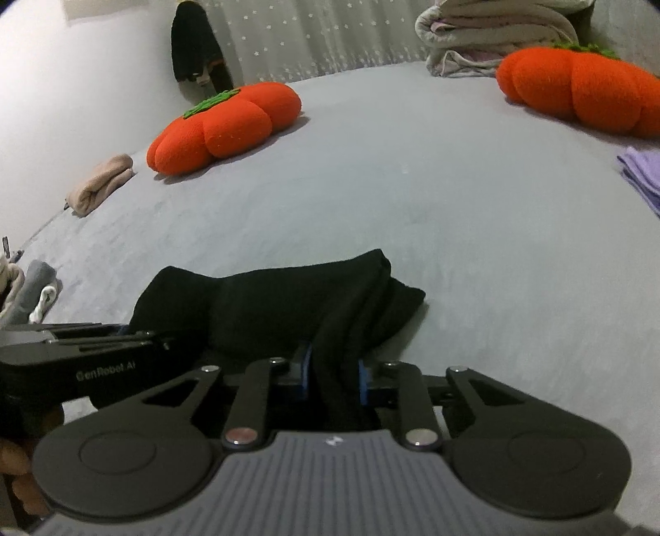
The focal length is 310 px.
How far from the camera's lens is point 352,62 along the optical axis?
6.205 feet

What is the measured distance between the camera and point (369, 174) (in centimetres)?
33.7

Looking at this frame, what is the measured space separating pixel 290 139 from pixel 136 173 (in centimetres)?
55.8

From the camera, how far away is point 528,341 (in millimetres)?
147

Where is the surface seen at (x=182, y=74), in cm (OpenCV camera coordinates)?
(-124.6, -165.6, 192.3)

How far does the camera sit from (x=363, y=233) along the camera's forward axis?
0.257m

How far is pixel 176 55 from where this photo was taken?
1.802 metres

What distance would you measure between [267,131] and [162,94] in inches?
87.25

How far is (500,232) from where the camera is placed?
21.6cm

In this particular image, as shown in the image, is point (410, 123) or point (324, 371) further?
point (410, 123)

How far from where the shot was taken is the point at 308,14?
5.562ft

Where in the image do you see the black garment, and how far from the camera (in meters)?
(289,305), 0.161 meters

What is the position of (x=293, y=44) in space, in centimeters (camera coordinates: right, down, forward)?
(-30.1, -177.8, 187.7)

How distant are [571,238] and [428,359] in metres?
0.160

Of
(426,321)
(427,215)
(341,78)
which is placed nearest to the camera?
(426,321)

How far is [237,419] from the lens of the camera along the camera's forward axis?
0.061m

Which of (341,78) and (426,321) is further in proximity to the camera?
(341,78)

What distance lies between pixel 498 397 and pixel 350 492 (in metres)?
0.051
